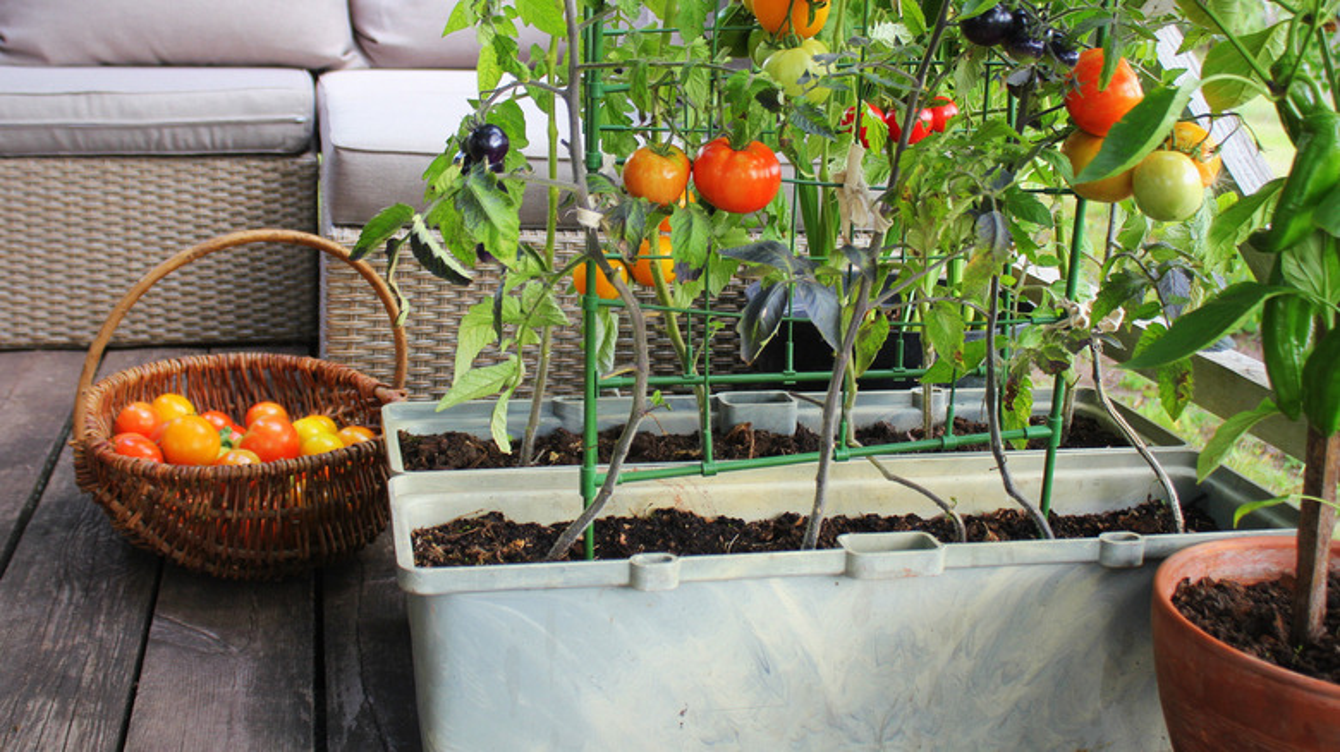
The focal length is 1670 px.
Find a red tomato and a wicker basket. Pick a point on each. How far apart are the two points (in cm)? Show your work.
Red tomato: pixel (1103, 100), depth ≈ 146.1 cm
Wicker basket: pixel (241, 495), depth ≈ 181.2 cm
Difference across the image ≈ 92.0 cm
Depth difference = 181.2 - 146.1 = 35.1 cm
Distance = sqrt(difference across the image^2 + depth difference^2) = sqrt(92.0^2 + 35.1^2) = 98.5 cm
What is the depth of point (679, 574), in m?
1.489
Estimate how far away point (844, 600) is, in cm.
152.5
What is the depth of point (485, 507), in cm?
167.8
